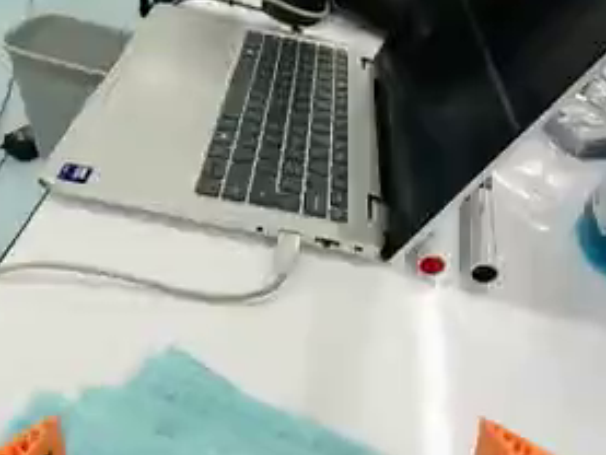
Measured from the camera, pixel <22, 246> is 11.5 in away.
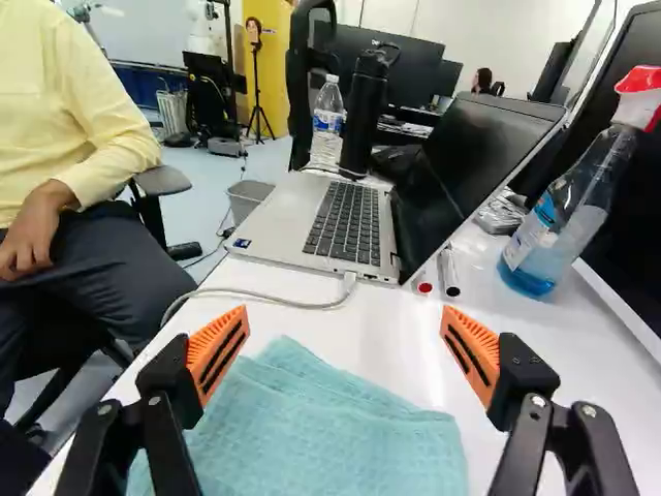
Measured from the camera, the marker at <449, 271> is 13.1 in away.
